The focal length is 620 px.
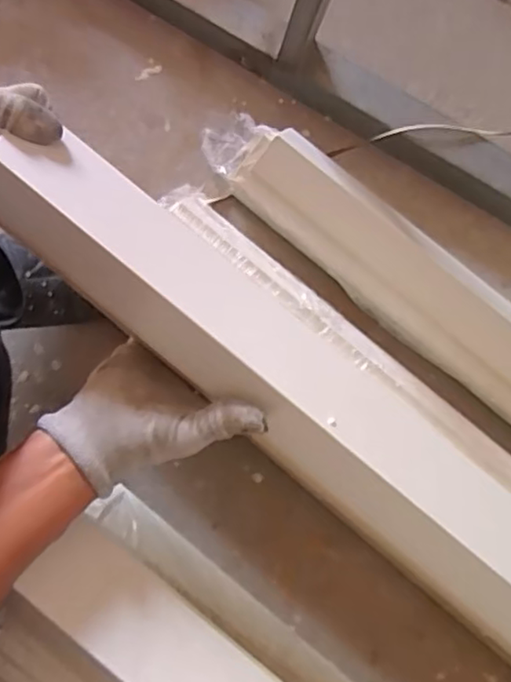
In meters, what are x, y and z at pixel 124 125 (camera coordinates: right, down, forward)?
(-0.157, -0.256, 0.700)

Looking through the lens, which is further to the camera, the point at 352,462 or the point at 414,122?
the point at 414,122

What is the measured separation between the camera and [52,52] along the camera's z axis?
26.99 inches

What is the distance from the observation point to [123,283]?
1.243 feet

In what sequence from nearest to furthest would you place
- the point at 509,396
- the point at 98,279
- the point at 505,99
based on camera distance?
the point at 98,279, the point at 509,396, the point at 505,99

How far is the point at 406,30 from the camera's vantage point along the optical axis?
2.449 feet

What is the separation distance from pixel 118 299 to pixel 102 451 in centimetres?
9.7

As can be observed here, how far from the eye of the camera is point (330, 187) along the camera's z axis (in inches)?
23.62

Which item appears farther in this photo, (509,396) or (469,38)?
(469,38)

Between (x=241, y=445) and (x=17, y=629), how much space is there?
280 mm

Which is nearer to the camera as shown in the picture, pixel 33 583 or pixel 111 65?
pixel 33 583

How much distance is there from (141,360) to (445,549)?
23.2 centimetres

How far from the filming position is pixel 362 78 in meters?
0.660

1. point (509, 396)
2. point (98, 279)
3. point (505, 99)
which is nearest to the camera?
point (98, 279)

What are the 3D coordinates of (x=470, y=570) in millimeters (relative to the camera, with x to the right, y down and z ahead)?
(129, 136, 422)

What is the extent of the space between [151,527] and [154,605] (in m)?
0.146

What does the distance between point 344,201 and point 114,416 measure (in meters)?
0.320

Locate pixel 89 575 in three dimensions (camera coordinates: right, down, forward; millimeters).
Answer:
(-111, 151, 430)

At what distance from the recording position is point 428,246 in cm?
63.5

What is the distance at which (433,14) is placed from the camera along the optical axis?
745mm

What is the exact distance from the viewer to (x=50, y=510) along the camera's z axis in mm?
386

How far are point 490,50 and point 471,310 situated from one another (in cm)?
35.7

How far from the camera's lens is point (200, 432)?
1.334 feet
